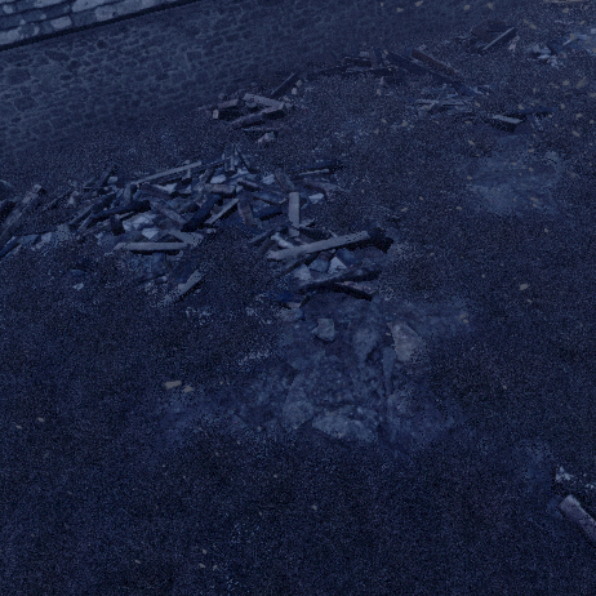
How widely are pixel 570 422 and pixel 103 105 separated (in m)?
11.9

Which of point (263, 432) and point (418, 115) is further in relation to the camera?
point (418, 115)

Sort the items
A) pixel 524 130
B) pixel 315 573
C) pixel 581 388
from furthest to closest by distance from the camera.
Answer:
pixel 524 130, pixel 581 388, pixel 315 573

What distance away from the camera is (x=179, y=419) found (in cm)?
483

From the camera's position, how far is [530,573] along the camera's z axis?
10.6ft

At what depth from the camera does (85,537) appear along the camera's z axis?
12.7 ft

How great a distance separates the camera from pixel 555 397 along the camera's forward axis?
4.14m

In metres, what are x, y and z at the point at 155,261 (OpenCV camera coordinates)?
(-2.36, -0.64, 6.78)

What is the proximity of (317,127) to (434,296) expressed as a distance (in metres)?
5.30

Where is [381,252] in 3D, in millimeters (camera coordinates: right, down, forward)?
(1255, -719, 6202)

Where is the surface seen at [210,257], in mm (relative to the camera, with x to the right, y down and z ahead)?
(-1335, -651, 6278)

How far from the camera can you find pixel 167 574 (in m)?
3.75

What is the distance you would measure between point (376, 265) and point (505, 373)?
2168 mm

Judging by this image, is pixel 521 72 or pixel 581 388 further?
pixel 521 72

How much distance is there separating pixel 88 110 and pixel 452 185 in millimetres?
9440

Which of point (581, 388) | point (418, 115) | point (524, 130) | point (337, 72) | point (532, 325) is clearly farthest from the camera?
point (337, 72)

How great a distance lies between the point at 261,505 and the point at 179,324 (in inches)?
93.7

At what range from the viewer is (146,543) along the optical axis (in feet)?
11.6

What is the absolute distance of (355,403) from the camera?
15.2ft

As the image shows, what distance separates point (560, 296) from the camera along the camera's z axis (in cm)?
489

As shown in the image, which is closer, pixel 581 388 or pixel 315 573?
pixel 315 573

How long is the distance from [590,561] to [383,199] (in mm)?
4953

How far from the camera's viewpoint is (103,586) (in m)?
3.73
